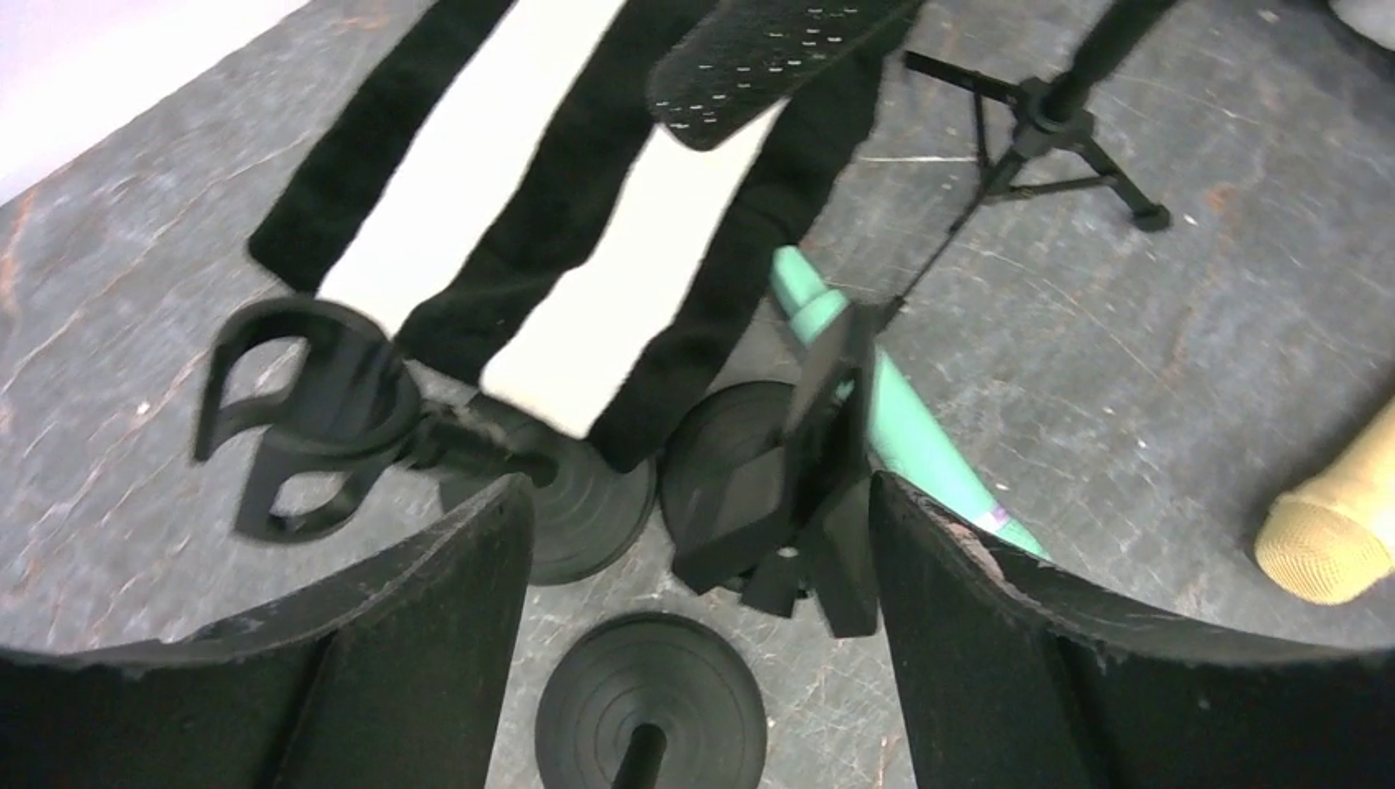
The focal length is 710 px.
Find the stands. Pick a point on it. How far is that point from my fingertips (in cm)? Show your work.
Where the fingertips would meet: at (699, 486), depth ≈ 14.9 cm
Stands: at (650, 715), depth ≈ 33.3 cm
Forward = object depth - fingertip depth = 33.3 - 14.9 = 18.4 cm
Right of the fingertips ≈ -2.5 cm
Down from the fingertips ≈ 13.2 cm
Distance = √(forward² + right² + down²) = √(18.4² + (-2.5)² + 13.2²) = 22.8 cm
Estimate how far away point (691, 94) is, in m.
0.26
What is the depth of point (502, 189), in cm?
37.6
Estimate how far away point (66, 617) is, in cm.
36.0
